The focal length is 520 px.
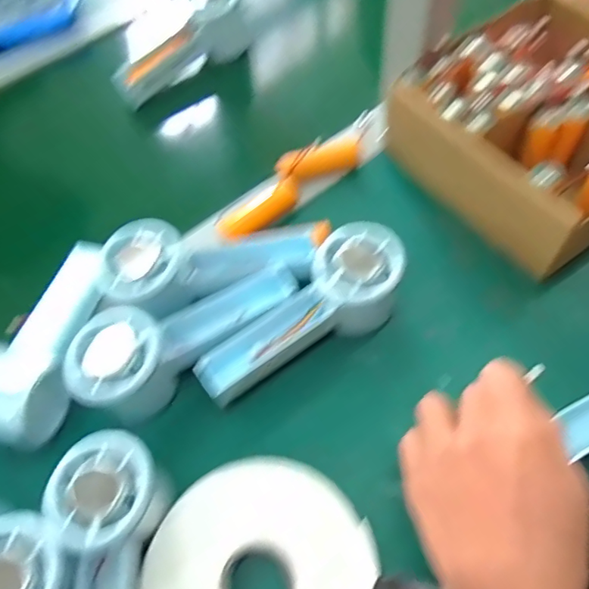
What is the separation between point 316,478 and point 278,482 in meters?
0.023

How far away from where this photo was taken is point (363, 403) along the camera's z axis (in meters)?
0.387

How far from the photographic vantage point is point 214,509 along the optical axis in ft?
1.025

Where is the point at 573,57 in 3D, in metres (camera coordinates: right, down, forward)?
(0.215, -0.183, 0.403)

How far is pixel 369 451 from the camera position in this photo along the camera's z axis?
0.378 meters

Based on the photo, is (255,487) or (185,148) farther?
(185,148)

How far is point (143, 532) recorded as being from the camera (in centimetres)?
30.2

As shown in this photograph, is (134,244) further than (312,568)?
Yes

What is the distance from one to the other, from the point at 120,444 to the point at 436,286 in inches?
10.13

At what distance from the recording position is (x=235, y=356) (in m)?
0.341

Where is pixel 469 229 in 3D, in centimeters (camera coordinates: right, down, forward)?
(14.2, -5.3, 42.4)

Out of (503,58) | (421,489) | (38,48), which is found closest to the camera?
(421,489)

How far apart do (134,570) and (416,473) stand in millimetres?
166

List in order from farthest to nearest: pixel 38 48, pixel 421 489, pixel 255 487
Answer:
1. pixel 38 48
2. pixel 255 487
3. pixel 421 489

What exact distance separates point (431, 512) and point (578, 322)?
8.49 inches

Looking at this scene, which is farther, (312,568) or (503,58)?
(503,58)

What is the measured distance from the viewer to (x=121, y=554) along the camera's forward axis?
0.929ft

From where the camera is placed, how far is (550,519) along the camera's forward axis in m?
0.229

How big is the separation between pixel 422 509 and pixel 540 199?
215 mm

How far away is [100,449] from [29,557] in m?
0.062

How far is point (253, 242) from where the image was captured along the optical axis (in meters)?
0.394

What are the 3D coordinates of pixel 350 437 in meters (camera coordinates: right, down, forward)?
(0.042, 0.105, 0.384)

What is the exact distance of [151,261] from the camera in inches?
14.10
